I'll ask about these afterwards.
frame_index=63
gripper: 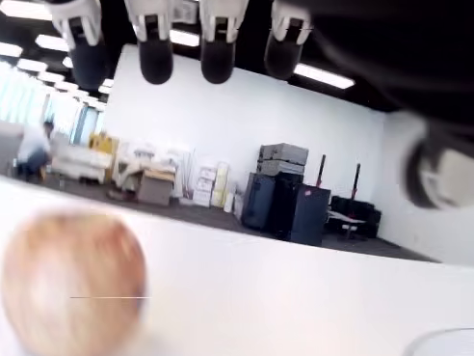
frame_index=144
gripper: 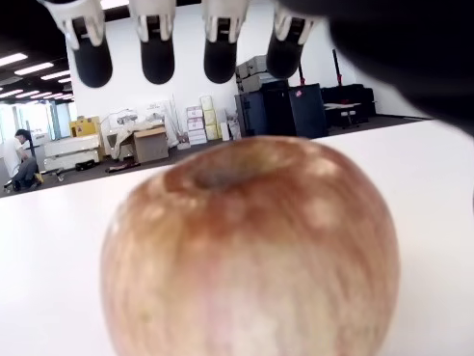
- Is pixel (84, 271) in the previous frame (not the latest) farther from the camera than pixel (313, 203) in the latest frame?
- Yes
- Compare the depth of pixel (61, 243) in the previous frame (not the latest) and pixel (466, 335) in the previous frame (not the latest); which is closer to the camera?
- Pixel (61, 243) in the previous frame (not the latest)
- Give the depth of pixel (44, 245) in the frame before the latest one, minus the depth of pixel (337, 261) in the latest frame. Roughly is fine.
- 9 cm
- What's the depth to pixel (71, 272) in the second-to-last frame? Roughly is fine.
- 16 cm
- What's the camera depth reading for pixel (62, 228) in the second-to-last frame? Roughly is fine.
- 17 cm
